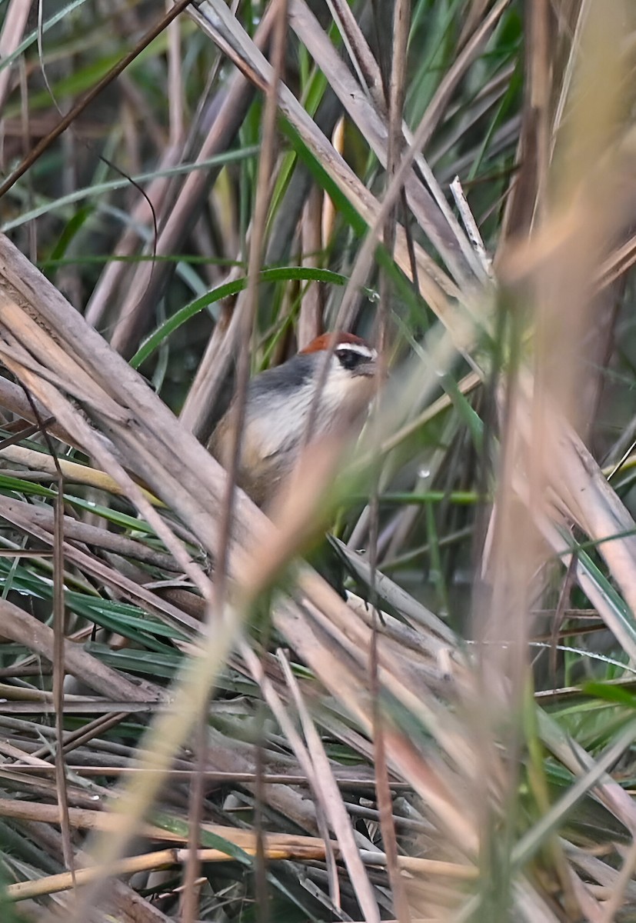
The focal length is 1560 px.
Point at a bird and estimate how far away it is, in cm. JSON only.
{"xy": [298, 410], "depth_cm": 56.5}
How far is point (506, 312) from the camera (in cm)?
31.4
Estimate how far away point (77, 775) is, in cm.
41.6
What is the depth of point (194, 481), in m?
0.383
